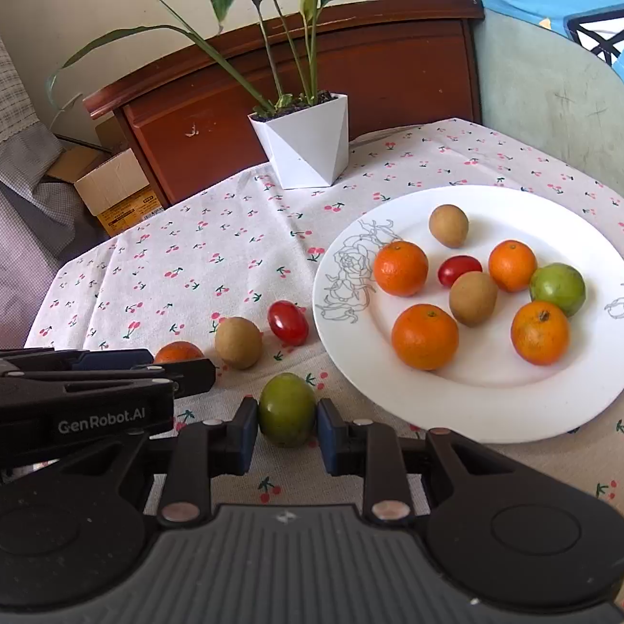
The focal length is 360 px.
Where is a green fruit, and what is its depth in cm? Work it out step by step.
Position in the image: (288, 411)
Endpoints: (285, 447), (289, 373)
Apparent size = √((289 − 285)² + (447 − 373)²) = 74 px
Real size ≈ 3.0 cm
Distance from the camera = focal length × real size ÷ apparent size = 360 × 3.0 ÷ 74 = 14.6 cm
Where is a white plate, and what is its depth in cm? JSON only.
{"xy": [338, 288], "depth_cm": 20.8}
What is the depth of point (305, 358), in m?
0.195
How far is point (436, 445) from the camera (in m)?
0.078
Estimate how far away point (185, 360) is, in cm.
17.4
